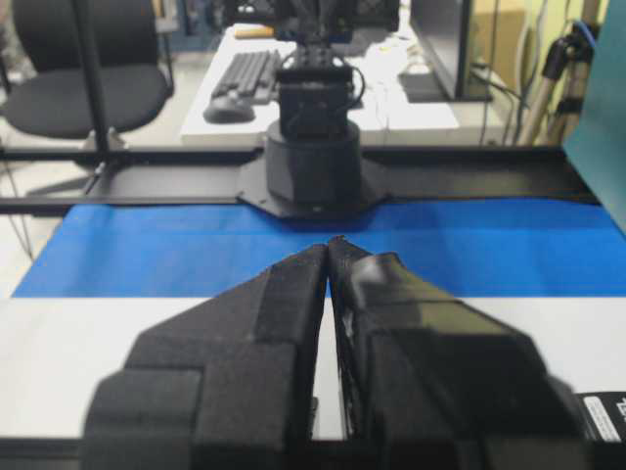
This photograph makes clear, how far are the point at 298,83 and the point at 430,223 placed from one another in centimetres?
22.9

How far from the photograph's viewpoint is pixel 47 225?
0.814 metres

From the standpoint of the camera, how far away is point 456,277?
67.1 cm

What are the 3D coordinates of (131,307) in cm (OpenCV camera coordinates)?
(-13.7, 5.0, 49.2)

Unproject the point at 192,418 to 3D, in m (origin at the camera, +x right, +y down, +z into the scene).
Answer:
(-0.014, 0.022, 0.078)

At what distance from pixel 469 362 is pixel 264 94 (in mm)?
1475

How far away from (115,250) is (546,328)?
0.461m

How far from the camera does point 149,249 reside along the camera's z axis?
71.2cm

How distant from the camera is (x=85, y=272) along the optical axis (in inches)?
26.37

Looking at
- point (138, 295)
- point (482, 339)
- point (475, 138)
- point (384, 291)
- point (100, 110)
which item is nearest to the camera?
point (482, 339)

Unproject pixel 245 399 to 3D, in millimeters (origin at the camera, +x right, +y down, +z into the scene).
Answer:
(-8, 19, 79)

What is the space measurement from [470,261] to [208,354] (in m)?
0.643

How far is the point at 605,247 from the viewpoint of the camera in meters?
0.726

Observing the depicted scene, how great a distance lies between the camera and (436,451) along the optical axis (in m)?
0.078

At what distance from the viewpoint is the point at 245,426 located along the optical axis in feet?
0.256

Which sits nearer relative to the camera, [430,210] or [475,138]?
[430,210]

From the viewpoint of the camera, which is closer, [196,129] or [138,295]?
[138,295]

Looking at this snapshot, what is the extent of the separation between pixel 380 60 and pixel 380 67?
6.6 centimetres

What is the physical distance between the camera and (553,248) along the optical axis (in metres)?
0.725

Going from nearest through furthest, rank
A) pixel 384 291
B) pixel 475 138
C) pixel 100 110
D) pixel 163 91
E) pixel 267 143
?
pixel 384 291, pixel 267 143, pixel 100 110, pixel 475 138, pixel 163 91

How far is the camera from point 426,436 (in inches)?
3.12

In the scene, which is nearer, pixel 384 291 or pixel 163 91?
pixel 384 291

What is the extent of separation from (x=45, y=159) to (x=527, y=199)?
678 mm
